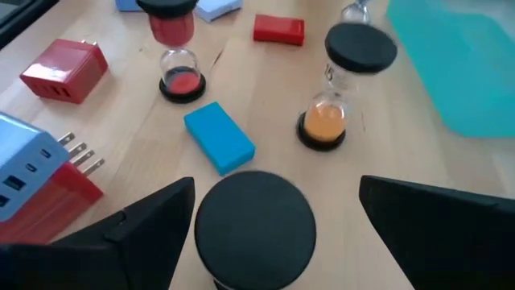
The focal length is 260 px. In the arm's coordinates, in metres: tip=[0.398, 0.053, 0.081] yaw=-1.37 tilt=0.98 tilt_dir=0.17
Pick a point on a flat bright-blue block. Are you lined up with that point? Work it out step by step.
Flat bright-blue block: pixel (219, 137)
Where the gripper would land, going straight down: (264, 248)
Error right in the image ~ -0.038 m
Error up in the image ~ 0.084 m
Image right, in the arm's axes = (cos(yaw), sin(yaw)) = (cos(-1.37), sin(-1.37)) = (0.199, -0.980)
Image up, in the arm's axes = (-sin(yaw), cos(yaw)) = (0.980, 0.199)
Move = error right * image right + error up * image up = -0.038 * (0.199, -0.980) + 0.084 * (0.980, 0.199) = (0.075, 0.054) m
New position = tip + move = (0.398, 0.053) + (0.075, 0.054) = (0.473, 0.107) m
Length of the move = sqrt(0.075**2 + 0.054**2) = 0.092 m
Lined up (within 0.02 m)? 0.092 >= 0.02, so no
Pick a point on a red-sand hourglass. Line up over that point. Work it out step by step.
Red-sand hourglass: pixel (181, 74)
Where the gripper would land, going straight down: (264, 248)
Error right in the image ~ -0.079 m
Error up in the image ~ 0.152 m
Image right, in the arm's axes = (cos(yaw), sin(yaw)) = (cos(-1.37), sin(-1.37)) = (0.199, -0.980)
Image up, in the arm's axes = (-sin(yaw), cos(yaw)) = (0.980, 0.199)
Move = error right * image right + error up * image up = -0.079 * (0.199, -0.980) + 0.152 * (0.980, 0.199) = (0.133, 0.108) m
New position = tip + move = (0.398, 0.053) + (0.133, 0.108) = (0.531, 0.161) m
Length of the move = sqrt(0.133**2 + 0.108**2) = 0.171 m
Already lined up (within 0.02 m)? 0.171 >= 0.02, so no
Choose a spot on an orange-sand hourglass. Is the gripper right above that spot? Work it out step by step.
Orange-sand hourglass: pixel (323, 123)
Where the gripper would land, going straight down: (264, 248)
Error right in the image ~ 0.052 m
Error up in the image ~ 0.099 m
Image right, in the arm's axes = (cos(yaw), sin(yaw)) = (cos(-1.37), sin(-1.37)) = (0.199, -0.980)
Image up, in the arm's axes = (-sin(yaw), cos(yaw)) = (0.980, 0.199)
Move = error right * image right + error up * image up = 0.052 * (0.199, -0.980) + 0.099 * (0.980, 0.199) = (0.107, -0.031) m
New position = tip + move = (0.398, 0.053) + (0.107, -0.031) = (0.505, 0.022) m
Length of the move = sqrt(0.107**2 + (-0.031)**2) = 0.111 m
Lined up (within 0.02 m)? 0.111 >= 0.02, so no
